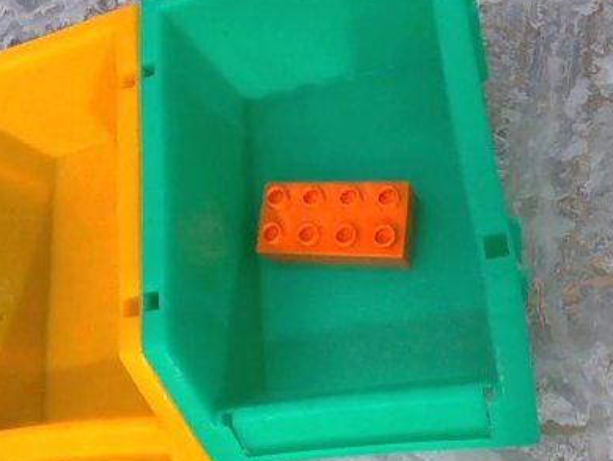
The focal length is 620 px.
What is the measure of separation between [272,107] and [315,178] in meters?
0.045

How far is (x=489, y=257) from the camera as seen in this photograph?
0.561 feet

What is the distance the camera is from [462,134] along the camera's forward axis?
0.604ft

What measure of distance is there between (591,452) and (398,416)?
0.076 meters

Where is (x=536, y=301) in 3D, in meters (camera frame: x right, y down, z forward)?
(0.090, 0.028, 0.237)

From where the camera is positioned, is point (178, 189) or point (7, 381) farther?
point (7, 381)

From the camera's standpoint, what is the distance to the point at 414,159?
0.267 meters

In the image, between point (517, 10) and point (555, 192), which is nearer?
point (555, 192)

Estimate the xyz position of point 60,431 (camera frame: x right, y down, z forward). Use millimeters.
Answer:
(-100, 82, 246)

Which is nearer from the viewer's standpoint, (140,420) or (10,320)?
(140,420)

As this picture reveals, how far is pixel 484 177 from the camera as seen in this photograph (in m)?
0.178

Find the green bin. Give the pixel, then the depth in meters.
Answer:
[340, 345], 0.257 meters

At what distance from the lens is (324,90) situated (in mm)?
292

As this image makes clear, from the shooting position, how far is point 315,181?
28.2 centimetres

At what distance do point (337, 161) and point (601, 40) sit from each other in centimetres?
12.2

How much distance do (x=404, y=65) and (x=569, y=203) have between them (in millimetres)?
94

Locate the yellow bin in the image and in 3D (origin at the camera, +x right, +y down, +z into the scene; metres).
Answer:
(10, 283), at (-0.143, 0.026, 0.299)

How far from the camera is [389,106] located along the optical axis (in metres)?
0.278

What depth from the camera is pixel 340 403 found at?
207 millimetres
